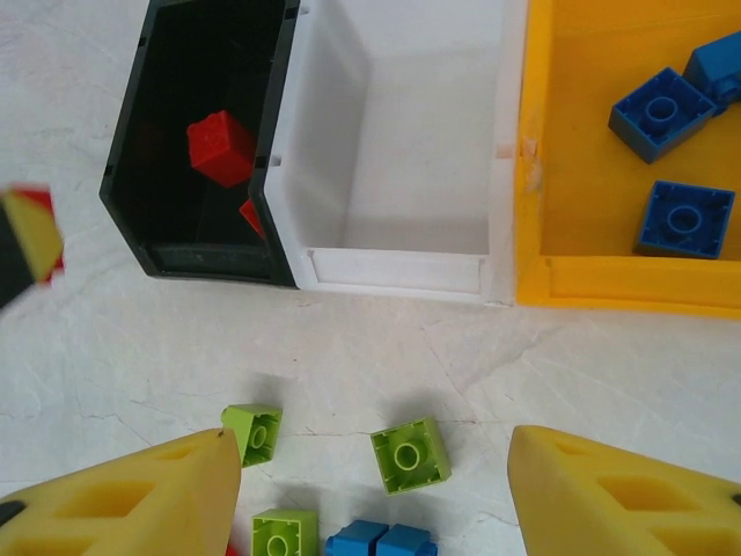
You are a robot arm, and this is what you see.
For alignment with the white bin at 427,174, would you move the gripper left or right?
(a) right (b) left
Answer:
(a)
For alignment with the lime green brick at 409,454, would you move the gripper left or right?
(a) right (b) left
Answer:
(a)
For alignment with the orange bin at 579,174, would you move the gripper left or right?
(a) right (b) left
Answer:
(a)
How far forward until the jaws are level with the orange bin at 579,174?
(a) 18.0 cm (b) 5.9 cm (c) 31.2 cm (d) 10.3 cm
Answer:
(a)
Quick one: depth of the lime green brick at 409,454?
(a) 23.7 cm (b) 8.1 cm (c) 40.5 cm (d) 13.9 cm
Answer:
(a)
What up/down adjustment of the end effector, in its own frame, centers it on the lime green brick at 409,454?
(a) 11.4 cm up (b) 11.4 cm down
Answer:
(b)
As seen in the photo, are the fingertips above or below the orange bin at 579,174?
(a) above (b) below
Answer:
(b)
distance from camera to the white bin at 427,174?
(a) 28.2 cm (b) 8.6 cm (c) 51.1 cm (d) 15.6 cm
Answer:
(a)
